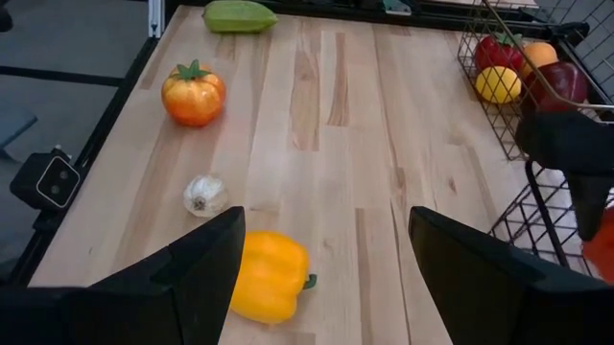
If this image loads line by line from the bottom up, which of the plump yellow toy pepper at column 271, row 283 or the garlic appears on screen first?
the plump yellow toy pepper

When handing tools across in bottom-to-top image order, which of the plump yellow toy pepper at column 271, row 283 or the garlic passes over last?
the garlic

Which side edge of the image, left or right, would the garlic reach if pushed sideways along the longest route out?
right

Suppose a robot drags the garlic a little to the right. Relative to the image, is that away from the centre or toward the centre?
toward the centre

